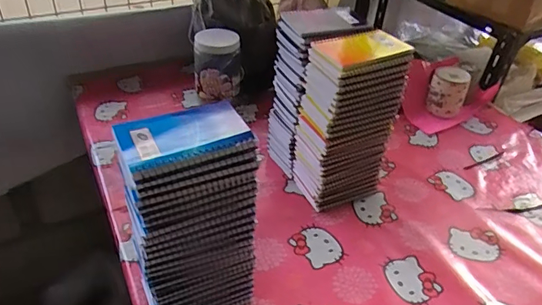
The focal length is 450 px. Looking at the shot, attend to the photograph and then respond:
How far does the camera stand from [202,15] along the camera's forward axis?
3.314 ft

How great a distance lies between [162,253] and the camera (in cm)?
49.9

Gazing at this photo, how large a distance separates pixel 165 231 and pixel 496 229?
22.66 inches

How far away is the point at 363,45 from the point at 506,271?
423 mm

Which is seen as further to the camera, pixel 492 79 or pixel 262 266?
pixel 492 79

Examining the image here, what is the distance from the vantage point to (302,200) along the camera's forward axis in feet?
2.700

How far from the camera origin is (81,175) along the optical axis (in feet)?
3.813

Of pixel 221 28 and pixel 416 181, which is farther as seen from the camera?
pixel 221 28

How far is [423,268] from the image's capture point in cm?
70.5

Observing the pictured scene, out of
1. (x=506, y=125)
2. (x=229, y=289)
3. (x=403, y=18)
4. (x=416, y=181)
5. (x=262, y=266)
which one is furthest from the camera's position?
(x=403, y=18)

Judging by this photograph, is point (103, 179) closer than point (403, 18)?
Yes

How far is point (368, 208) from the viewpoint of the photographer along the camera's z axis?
79.6 cm

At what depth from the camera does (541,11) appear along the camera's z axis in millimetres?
1021

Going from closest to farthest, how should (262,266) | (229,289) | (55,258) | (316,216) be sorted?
1. (229,289)
2. (262,266)
3. (316,216)
4. (55,258)

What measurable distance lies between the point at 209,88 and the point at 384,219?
47.0 cm

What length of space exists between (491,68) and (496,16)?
123 mm

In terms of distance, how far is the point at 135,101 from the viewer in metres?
1.004

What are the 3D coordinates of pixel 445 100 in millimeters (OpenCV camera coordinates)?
(388, -116, 1010)

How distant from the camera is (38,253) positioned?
4.050 ft

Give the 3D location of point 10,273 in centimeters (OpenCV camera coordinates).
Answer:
(-70.2, 32.7, 122.2)

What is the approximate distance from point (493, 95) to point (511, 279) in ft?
1.810

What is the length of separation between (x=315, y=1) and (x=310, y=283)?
2.479 feet

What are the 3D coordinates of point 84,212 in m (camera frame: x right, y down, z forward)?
(-0.504, 0.161, 1.226)
